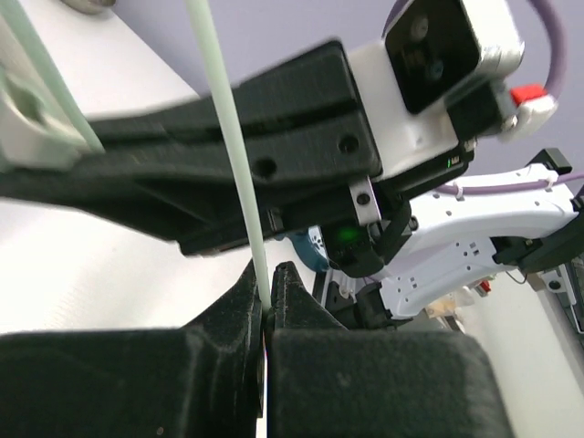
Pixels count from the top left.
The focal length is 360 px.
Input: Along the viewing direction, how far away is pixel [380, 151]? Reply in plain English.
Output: The camera sees pixel [380, 151] at a depth of 15.6 cm.
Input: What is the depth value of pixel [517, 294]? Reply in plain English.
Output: Seen from the camera, pixel [517, 294] lies at a depth of 253.5 cm.
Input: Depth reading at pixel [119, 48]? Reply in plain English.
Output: The scene depth at pixel [119, 48] is 61.6 cm.
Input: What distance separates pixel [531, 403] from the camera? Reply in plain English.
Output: In camera coordinates, pixel [531, 403] has a depth of 207.5 cm.
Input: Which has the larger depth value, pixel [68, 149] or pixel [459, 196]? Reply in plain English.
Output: In this photo, of pixel [68, 149] and pixel [459, 196], the more distant one is pixel [459, 196].
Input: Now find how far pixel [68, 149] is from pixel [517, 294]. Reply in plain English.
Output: As the crow flies, pixel [517, 294] to pixel [68, 149] is 299.5 cm.
